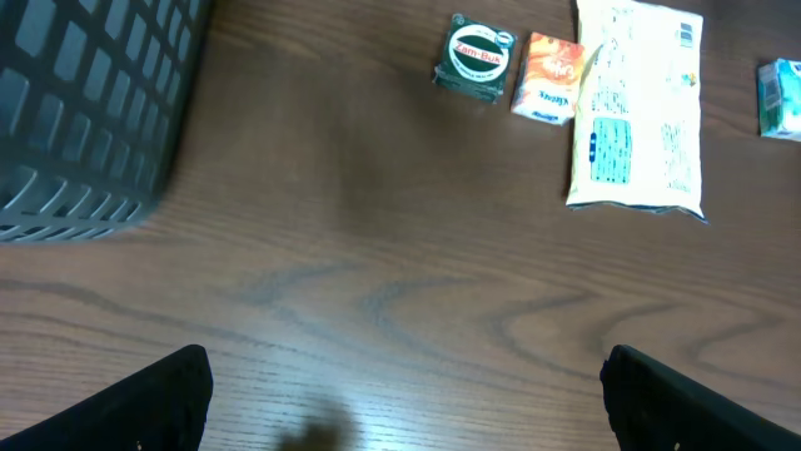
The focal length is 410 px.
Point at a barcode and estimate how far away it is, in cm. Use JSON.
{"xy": [685, 33], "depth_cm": 37.7}
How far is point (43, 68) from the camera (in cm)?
17.1
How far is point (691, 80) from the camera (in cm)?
37.5
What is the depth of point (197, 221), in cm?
33.9
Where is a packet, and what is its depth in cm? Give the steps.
Position in the image: (638, 108)
Endpoints: (577, 105), (700, 112)
Size in pixels = sqrt((700 - 577)^2 + (112 - 105)^2) = 123 px
True size: about 11.7 cm
Distance from the camera = focal length * true size / size in pixels = 410 * 11.7 / 123 = 39.0 cm
